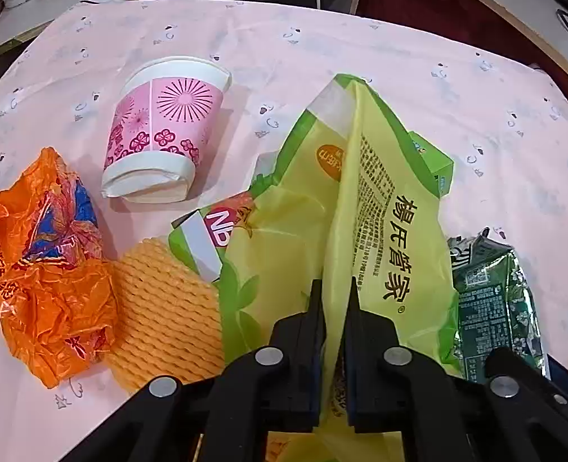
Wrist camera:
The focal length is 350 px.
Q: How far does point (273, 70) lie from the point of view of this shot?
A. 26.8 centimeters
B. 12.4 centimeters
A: A
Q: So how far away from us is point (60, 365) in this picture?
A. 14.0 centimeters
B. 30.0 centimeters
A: A
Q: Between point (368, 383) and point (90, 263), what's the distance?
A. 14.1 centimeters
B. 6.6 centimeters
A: A
